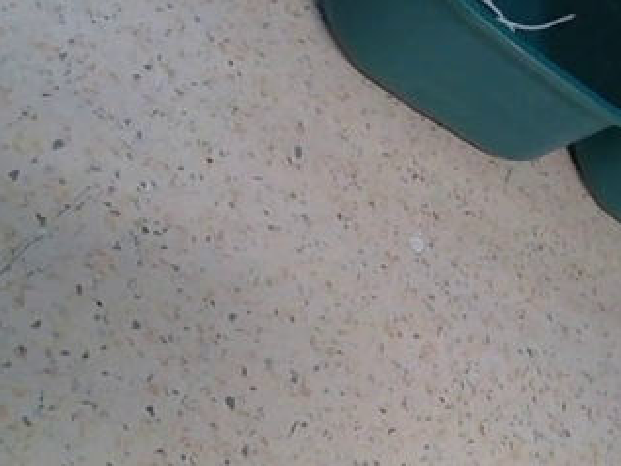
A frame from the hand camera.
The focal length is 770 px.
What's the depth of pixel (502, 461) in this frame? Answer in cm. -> Roughly 30.0 cm from the viewpoint.
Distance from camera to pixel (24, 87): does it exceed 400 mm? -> No
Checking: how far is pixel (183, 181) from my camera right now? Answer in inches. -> About 10.2 in.
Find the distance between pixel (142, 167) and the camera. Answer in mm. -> I'd estimate 252 mm.
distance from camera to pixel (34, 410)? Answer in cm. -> It's roughly 20.1 cm from the lens.
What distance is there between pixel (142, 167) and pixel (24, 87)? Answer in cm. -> Just about 4.3 cm.
